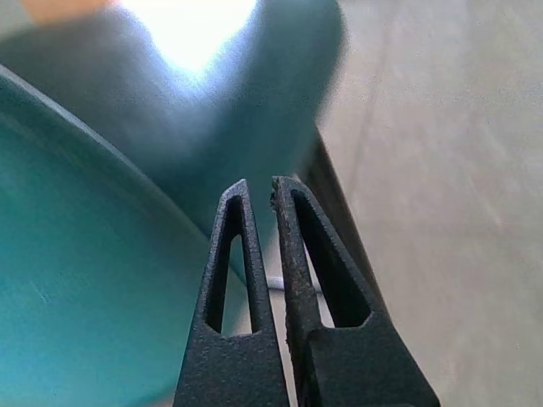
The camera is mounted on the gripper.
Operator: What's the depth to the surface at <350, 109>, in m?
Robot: Somewhere near 1.28 m.
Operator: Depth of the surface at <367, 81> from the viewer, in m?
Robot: Depth: 1.35 m.
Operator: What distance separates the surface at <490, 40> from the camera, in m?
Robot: The surface at <490, 40> sits about 1.34 m away.
